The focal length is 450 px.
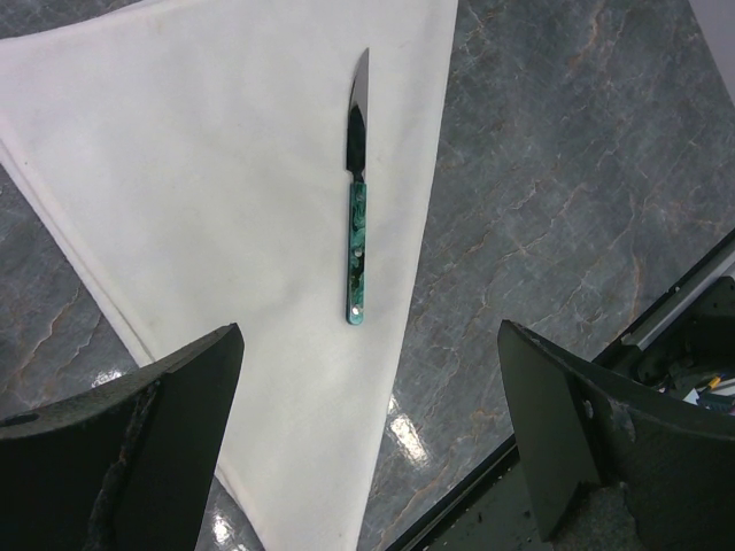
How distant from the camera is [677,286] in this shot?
512mm

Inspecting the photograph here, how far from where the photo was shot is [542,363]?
110 millimetres

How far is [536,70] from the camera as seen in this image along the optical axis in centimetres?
45.9

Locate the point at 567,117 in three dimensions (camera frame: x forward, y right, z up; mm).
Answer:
(470, 204, 168)

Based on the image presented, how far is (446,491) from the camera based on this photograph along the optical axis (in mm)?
385

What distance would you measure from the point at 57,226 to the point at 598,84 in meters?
0.529

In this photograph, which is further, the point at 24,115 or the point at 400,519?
the point at 400,519

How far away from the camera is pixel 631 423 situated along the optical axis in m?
0.072

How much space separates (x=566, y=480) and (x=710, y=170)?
617mm

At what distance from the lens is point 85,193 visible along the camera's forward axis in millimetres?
300

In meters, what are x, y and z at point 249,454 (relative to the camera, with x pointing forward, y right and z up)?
(0.328, -0.091, -0.130)

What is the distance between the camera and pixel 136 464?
0.273 feet

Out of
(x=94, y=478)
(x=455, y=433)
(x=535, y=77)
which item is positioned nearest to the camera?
(x=94, y=478)

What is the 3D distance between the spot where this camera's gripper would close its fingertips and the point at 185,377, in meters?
0.062

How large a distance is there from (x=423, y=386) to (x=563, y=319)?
0.167m

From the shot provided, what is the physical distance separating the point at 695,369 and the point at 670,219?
170 mm

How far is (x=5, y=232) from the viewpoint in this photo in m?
0.284

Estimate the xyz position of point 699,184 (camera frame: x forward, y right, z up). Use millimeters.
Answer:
(543, 398, 113)

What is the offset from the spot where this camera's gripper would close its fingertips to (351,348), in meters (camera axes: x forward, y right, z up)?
(0.211, -0.016, -0.038)

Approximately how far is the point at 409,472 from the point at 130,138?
13.13 inches

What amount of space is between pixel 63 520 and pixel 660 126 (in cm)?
63.5

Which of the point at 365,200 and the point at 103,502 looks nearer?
the point at 103,502

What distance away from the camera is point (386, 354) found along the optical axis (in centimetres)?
37.1

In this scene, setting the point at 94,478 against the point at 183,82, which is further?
the point at 183,82

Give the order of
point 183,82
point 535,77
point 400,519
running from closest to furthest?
point 183,82 → point 400,519 → point 535,77

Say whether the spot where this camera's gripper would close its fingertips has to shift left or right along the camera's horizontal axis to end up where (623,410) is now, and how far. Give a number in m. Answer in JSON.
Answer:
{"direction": "right", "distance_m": 0.044}

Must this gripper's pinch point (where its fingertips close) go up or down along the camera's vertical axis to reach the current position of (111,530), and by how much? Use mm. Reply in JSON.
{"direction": "down", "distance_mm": 25}
